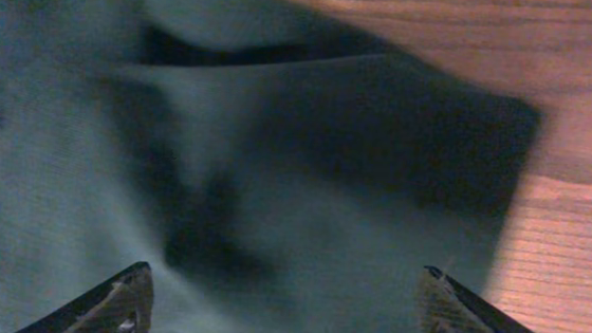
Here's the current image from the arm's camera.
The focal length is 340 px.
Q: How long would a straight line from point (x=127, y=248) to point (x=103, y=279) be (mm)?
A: 26 millimeters
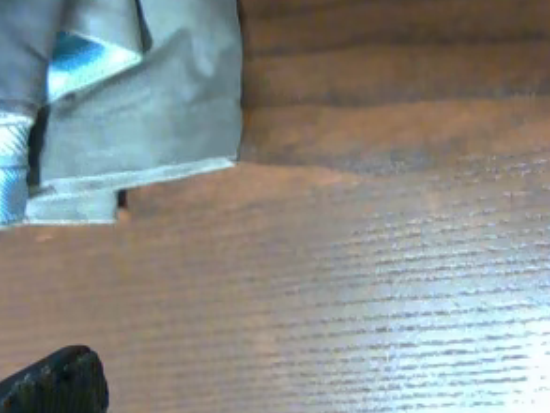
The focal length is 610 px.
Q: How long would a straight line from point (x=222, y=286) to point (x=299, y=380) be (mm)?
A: 37 millimeters
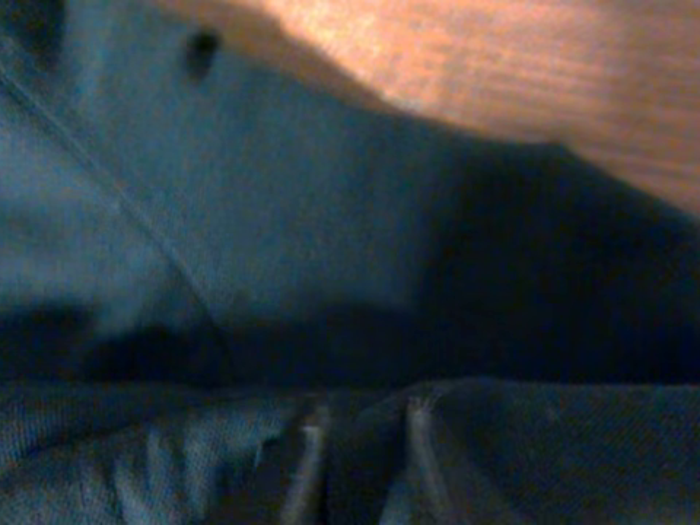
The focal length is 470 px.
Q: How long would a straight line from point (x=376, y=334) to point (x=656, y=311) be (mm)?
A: 78 millimeters
